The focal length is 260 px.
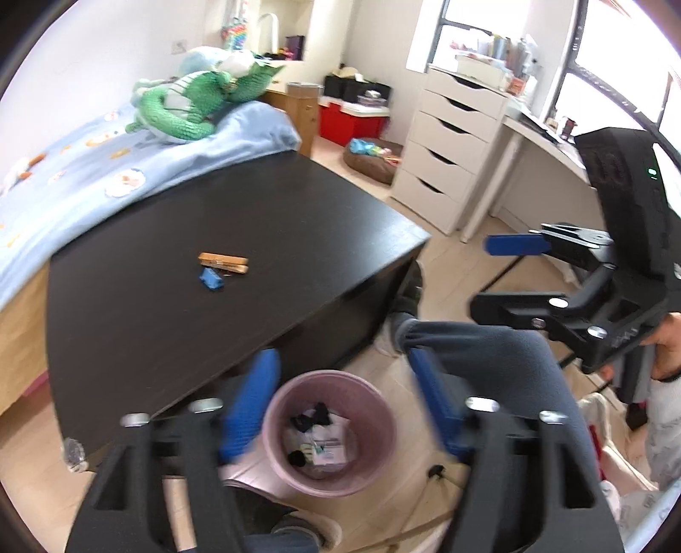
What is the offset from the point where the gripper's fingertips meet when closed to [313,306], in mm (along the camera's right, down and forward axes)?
(-32, -14, 155)

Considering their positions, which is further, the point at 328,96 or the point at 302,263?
the point at 328,96

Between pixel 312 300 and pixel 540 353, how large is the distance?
0.261 metres

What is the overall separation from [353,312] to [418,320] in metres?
0.234

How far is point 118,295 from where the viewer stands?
0.787 feet

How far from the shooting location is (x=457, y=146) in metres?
0.851

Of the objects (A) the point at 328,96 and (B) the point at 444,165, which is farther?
(A) the point at 328,96

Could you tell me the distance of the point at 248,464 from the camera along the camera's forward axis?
454mm

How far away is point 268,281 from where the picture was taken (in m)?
0.297

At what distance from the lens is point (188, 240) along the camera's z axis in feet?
1.041

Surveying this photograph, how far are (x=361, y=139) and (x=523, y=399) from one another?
1.614m

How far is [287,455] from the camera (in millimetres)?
442

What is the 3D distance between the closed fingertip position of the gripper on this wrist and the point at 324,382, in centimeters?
33.6

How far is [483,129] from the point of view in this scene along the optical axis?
73.1cm

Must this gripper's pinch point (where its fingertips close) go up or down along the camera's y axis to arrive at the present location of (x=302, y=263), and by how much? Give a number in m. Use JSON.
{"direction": "up", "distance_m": 0.065}

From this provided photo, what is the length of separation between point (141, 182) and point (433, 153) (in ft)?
3.436

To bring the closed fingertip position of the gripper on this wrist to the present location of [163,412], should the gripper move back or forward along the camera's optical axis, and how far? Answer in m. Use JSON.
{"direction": "forward", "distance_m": 0.050}

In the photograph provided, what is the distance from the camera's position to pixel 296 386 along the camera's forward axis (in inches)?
16.05

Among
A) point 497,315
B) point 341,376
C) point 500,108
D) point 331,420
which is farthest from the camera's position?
point 500,108

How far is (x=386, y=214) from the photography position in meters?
0.424

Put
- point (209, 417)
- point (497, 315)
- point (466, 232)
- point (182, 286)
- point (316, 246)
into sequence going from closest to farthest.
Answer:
point (209, 417) → point (497, 315) → point (182, 286) → point (316, 246) → point (466, 232)

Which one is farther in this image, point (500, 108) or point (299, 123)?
point (500, 108)

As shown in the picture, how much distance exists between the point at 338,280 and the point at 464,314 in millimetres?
669

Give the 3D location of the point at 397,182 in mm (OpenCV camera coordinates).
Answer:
(257, -504, 1155)

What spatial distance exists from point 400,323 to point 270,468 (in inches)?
17.84

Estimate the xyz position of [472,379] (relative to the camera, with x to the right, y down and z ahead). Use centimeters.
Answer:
(15.7, 11.1, 27.8)

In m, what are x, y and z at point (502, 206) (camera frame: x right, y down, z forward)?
(0.949, -0.488, 1.309)
